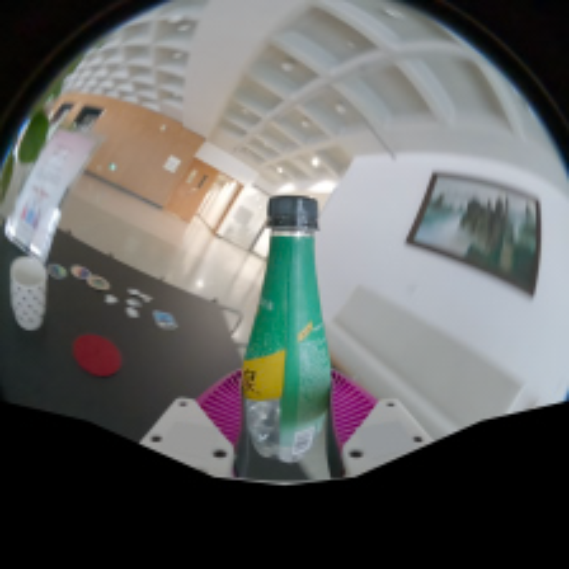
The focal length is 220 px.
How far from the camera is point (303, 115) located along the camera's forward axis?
10.927 ft

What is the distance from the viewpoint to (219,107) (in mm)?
3518

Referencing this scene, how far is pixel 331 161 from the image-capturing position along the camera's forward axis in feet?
14.728

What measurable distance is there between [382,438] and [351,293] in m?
2.293

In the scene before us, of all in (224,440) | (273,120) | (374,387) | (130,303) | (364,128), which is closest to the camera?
(224,440)

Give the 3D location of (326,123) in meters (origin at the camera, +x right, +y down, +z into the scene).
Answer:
(0.734, -2.828, 3.100)

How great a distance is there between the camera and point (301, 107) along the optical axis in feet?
9.279

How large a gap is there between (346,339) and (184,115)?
6.574 metres

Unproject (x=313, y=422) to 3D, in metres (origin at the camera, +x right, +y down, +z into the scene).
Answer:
(0.018, 0.085, 0.116)

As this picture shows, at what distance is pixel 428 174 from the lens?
2.174 meters

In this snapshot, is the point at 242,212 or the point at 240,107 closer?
the point at 240,107

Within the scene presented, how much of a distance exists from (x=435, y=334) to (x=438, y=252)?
2.860 ft

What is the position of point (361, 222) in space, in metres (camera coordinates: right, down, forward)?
(1.052, -0.839, 2.826)

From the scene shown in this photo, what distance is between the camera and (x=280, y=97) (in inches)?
108.76

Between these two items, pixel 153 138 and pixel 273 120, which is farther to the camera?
pixel 153 138

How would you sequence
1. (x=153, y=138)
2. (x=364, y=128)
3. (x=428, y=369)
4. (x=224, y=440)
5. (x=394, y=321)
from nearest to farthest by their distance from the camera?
(x=224, y=440) → (x=428, y=369) → (x=394, y=321) → (x=364, y=128) → (x=153, y=138)

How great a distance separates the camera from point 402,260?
211.7cm

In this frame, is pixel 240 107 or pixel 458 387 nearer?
pixel 458 387

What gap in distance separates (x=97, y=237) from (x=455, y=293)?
3.755 m

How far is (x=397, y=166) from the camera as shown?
2.670m

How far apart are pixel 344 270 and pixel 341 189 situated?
1.700m

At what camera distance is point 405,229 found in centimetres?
222.8

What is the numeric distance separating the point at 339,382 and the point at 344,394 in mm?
13
